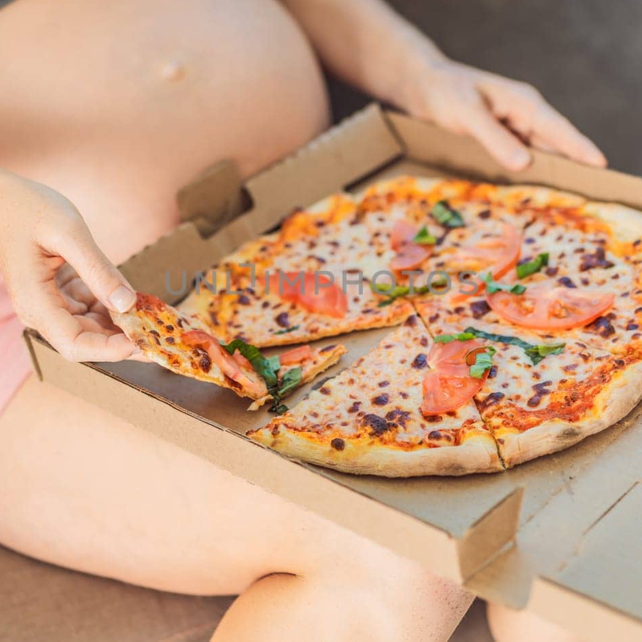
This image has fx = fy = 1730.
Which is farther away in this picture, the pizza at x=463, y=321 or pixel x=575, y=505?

The pizza at x=463, y=321

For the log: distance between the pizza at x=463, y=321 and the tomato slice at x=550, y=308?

1.8 inches

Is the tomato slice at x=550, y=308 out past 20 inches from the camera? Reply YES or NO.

YES

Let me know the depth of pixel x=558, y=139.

39.4 inches

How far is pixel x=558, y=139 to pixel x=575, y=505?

11.0 inches

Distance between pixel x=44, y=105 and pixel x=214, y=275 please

5.2 inches

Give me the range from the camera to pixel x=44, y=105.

37.5 inches

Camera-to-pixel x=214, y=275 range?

38.4 inches

